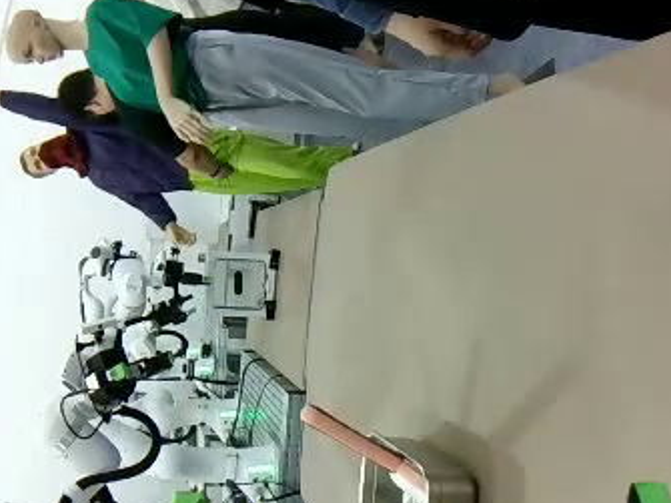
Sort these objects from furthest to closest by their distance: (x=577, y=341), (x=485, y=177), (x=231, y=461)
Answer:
(x=231, y=461), (x=485, y=177), (x=577, y=341)

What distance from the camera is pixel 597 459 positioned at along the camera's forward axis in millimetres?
476

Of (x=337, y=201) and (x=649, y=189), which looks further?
(x=337, y=201)

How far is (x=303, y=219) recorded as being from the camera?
2509mm

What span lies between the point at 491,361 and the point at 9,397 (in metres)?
4.437

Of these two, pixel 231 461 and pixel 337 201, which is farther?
pixel 231 461

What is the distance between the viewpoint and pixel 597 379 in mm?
493

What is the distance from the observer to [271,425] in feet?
7.936

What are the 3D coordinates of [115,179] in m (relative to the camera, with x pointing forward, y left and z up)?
(3.502, 1.097, 0.367)

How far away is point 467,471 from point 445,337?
147mm

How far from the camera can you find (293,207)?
8.807ft

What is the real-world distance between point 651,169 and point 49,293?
4517mm

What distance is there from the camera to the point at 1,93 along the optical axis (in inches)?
117.80

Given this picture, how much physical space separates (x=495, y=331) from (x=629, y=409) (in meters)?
0.204

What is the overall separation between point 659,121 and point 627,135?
3.4cm

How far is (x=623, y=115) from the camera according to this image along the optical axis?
1.637 feet

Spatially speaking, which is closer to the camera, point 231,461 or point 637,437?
point 637,437

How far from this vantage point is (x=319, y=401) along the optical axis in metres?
1.184

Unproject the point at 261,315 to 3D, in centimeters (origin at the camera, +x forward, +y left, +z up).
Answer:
(303.5, 31.3, -26.4)

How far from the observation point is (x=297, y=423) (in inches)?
86.68

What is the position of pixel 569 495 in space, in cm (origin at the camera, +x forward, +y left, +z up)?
(50.4, -17.4, -18.3)

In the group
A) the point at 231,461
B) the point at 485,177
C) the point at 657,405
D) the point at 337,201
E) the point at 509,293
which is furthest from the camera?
the point at 231,461
